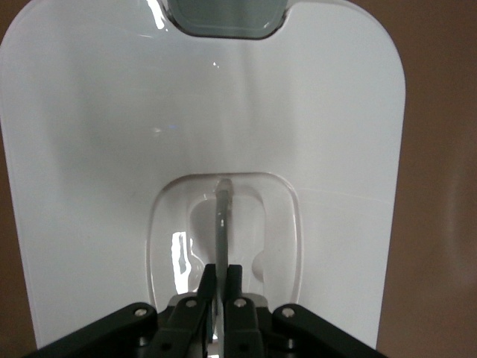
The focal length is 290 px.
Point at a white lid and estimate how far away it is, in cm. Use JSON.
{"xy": [224, 105], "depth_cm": 16.5}
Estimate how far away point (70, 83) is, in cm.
14.7
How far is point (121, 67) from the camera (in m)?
0.150
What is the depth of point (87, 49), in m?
0.144
